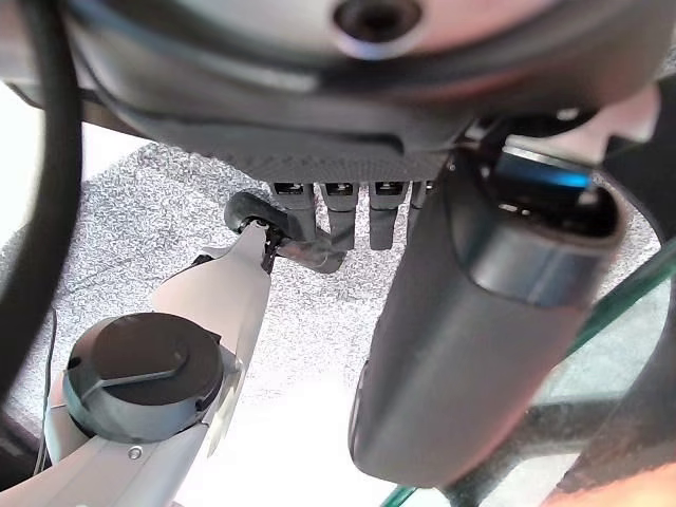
How far away from the viewer does pixel (285,156) sit?
[A] 9 mm [B] 36 mm [C] 18 mm [D] 73 mm
[D] 73 mm
Which of these is closer to the viewer: pixel (117,410) or pixel (214,173)?
[A] pixel (214,173) [B] pixel (117,410)
[B] pixel (117,410)
Is the gap between the camera and pixel (205,409) smaller than 300 mm?
[A] Yes [B] No
[A] Yes
Which is the closer of the two, pixel (201,431) or pixel (254,74)?
[A] pixel (201,431) [B] pixel (254,74)
[B] pixel (254,74)
I want to know how far pixel (151,463) is from the camera.
[A] 118 mm [B] 176 mm
[B] 176 mm
